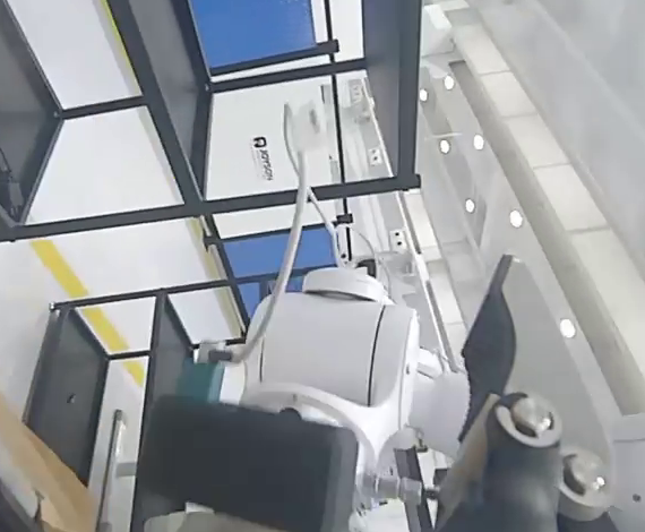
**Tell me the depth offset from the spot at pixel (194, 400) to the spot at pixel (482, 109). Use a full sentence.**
Relative to the camera, the spot at pixel (482, 109) is deeper than the spot at pixel (194, 400) by 5.76 meters.

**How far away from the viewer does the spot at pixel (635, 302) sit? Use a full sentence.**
The estimated depth of the spot at pixel (635, 302) from the camera is 5.49 meters.

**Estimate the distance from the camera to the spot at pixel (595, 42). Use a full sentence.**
The spot at pixel (595, 42) appears at a camera distance of 5.38 meters.

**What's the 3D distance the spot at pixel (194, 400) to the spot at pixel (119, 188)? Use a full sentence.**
The vector from the spot at pixel (194, 400) to the spot at pixel (119, 188) has a length of 2.56 meters.

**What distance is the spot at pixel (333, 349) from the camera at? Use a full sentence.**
From the lens, the spot at pixel (333, 349) is about 0.31 meters away.

